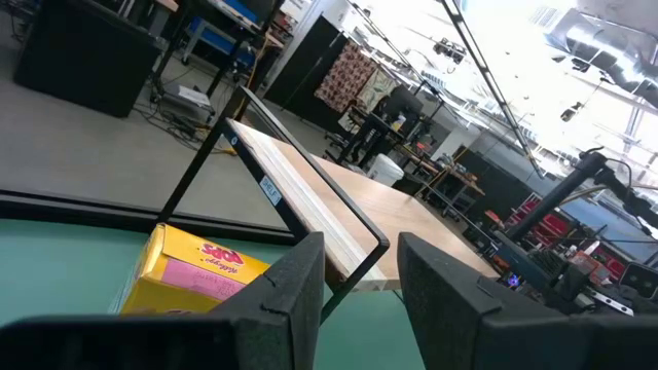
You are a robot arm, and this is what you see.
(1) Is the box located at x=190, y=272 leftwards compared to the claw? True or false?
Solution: True.
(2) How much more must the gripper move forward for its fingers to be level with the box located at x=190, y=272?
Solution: I'd say 40 millimeters.
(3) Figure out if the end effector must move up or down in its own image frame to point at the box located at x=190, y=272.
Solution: Move down in the image.
